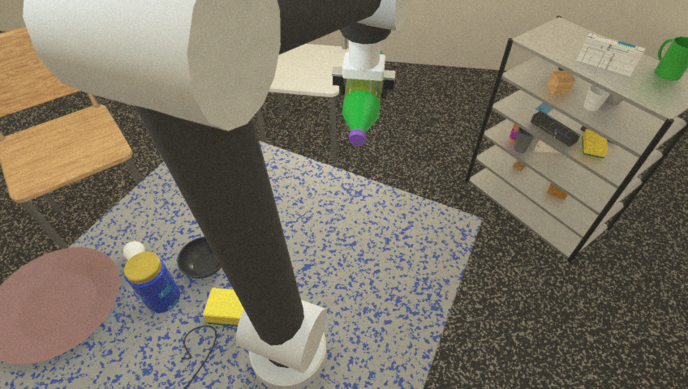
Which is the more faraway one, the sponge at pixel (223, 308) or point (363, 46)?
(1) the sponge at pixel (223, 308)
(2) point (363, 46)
(1)
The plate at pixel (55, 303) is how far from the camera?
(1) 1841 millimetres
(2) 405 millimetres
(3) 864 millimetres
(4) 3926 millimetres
(3)
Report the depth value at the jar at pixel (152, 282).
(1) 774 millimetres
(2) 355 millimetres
(1)
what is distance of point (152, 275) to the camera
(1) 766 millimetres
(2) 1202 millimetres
(1)
